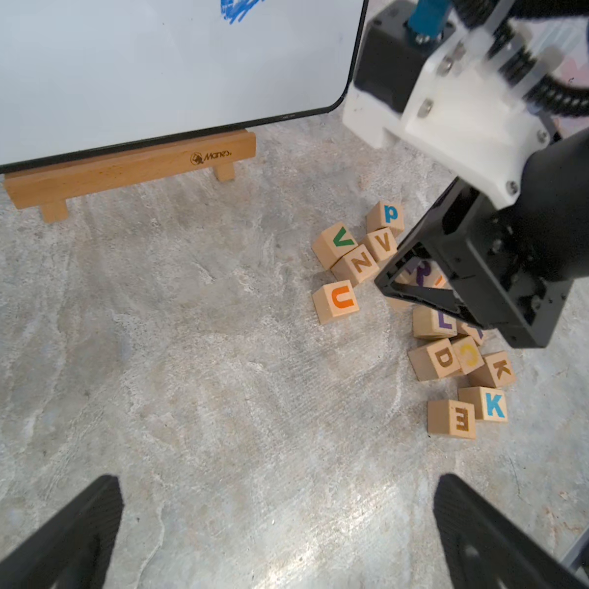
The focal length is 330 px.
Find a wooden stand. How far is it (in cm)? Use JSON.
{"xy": [43, 187], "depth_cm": 23.4}
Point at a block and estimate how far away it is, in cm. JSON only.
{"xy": [334, 299], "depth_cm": 30.4}
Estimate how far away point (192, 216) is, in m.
0.319
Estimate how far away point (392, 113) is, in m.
0.152
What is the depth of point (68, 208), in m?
0.288
